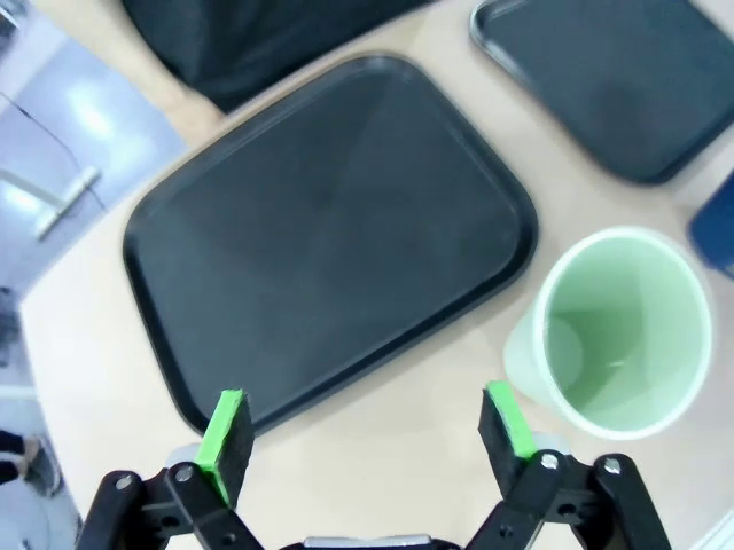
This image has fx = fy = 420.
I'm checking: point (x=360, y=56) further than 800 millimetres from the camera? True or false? False
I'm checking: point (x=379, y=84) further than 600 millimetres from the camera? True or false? False
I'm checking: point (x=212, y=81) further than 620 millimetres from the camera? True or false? False
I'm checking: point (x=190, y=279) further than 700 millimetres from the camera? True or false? False
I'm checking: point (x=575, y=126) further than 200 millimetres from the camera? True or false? True
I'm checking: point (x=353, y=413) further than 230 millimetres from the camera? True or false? True
